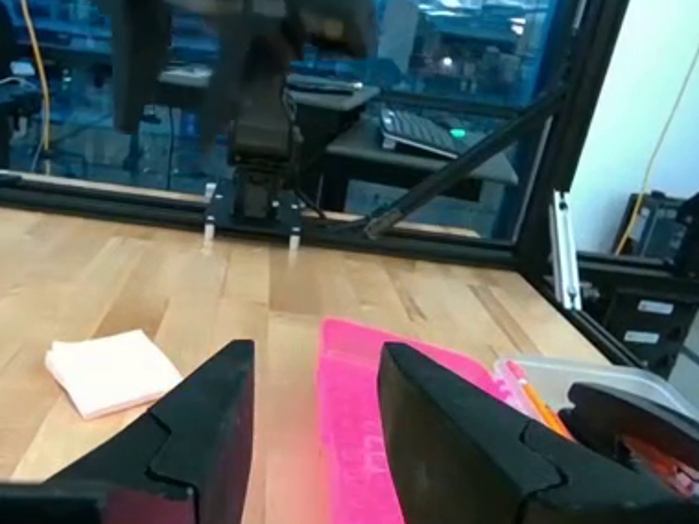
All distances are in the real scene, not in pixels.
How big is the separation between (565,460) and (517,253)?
796mm

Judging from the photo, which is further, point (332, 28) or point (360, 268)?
point (360, 268)

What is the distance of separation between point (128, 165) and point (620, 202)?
258.4cm

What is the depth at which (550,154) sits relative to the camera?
2.543 feet

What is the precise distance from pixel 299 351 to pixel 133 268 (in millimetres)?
216

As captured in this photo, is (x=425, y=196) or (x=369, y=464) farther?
(x=425, y=196)

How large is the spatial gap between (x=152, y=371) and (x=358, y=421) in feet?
0.494

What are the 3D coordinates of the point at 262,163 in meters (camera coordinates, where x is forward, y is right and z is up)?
(0.724, -0.108, 0.120)

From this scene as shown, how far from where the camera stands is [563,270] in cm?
75.0

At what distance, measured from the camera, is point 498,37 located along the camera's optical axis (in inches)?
124.14

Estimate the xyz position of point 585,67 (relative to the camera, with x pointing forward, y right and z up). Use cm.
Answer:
(73.2, 26.8, 22.5)

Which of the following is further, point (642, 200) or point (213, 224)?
point (642, 200)

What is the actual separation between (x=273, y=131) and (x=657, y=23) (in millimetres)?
3095

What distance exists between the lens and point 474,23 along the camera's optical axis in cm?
311.0

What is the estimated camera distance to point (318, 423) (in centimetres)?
41.3

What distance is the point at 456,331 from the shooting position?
0.608m

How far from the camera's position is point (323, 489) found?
1.154ft

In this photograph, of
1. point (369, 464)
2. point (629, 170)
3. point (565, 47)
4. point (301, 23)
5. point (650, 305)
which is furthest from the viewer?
point (629, 170)

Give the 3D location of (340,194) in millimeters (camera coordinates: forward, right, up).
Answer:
(1144, -22, 127)

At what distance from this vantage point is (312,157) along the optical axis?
1107mm

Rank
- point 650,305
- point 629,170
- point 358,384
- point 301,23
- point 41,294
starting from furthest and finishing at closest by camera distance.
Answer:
point 629,170 → point 650,305 → point 41,294 → point 358,384 → point 301,23

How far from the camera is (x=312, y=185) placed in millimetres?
1138

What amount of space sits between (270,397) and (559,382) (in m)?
0.235
